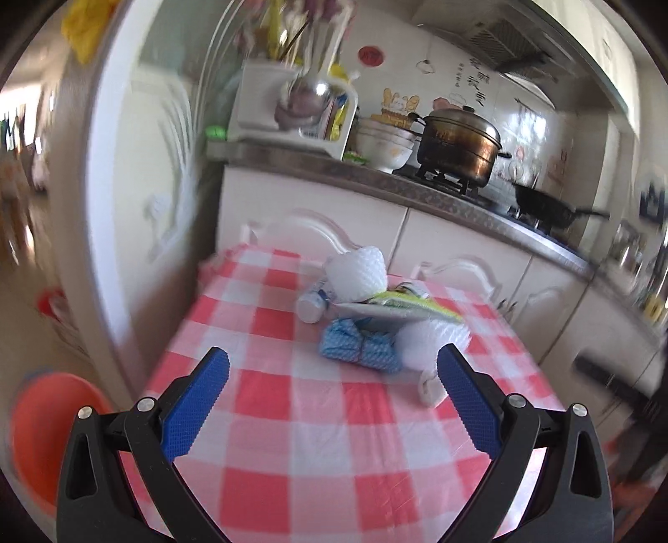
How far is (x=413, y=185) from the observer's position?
18.72 inches

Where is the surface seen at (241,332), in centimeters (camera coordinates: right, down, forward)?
(-11.7, 6.9, 29.9)

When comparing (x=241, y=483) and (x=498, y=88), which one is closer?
(x=241, y=483)

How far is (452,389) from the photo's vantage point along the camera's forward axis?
0.305ft

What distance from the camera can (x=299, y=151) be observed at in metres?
0.46

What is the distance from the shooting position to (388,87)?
80.2 cm

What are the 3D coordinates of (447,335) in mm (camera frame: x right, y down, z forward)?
(120, 63, 252)

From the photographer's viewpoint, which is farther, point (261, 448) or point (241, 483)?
point (261, 448)

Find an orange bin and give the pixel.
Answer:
(45, 433)

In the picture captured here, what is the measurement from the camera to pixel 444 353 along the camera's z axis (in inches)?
4.18

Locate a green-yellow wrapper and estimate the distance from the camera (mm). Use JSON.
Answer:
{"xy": [400, 302], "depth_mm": 303}

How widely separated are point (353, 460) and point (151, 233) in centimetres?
49.7

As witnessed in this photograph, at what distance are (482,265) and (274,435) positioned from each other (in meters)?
0.61

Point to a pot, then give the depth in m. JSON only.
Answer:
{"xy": [459, 145], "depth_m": 0.599}

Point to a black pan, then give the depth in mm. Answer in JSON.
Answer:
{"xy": [542, 204], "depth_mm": 668}

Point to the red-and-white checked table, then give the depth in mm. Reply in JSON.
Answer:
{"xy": [318, 426], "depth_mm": 217}

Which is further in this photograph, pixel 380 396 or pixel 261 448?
pixel 380 396

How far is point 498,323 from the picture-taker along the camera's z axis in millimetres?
482

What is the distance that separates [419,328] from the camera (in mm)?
264

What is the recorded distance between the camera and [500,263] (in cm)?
58.3

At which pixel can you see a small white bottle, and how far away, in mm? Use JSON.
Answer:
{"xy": [310, 302], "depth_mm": 338}

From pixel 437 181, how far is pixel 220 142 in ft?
2.03

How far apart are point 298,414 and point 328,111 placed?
0.51 metres
